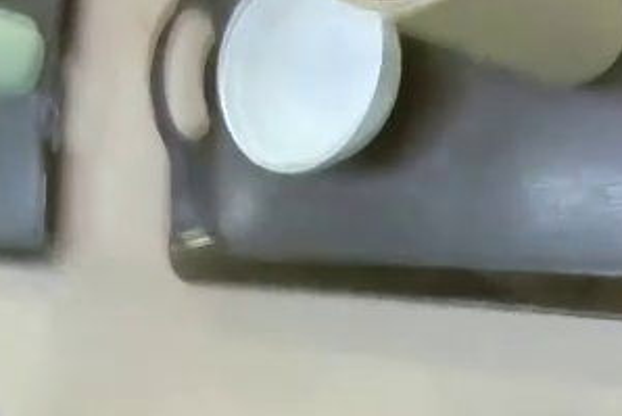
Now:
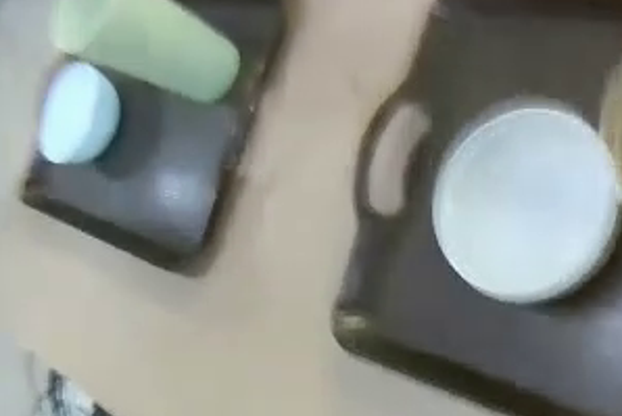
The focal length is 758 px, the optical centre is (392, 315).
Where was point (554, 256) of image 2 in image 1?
[345, 109]
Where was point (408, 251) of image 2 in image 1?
[224, 163]
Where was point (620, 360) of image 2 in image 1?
[455, 199]
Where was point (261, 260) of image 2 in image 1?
[104, 224]
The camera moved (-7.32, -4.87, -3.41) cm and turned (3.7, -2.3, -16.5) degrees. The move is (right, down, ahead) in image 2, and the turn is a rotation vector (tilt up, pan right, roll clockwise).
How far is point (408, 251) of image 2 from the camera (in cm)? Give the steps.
In image 1: (224, 163)
Lens distortion: small
Without the rotation = (224, 163) rotated by (-3.7, 2.3, 16.5) degrees = (299, 177)
Shift in x = 299 - 408 = -109 px
Pixels from centre = 299 - 392 = -93 px
Depth = (focal length · move right - pixels from centre · move ahead) / shift = (758 · (-7.32) - (-93) · (-3.41)) / (-109) = (-5548.56 - 317.13) / (-109) = -5865.69 / (-109) = 53.8 cm
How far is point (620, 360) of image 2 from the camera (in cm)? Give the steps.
In image 1: (455, 199)
Lens distortion: too large to triangulate
Estimated depth ≈ 43.6 cm
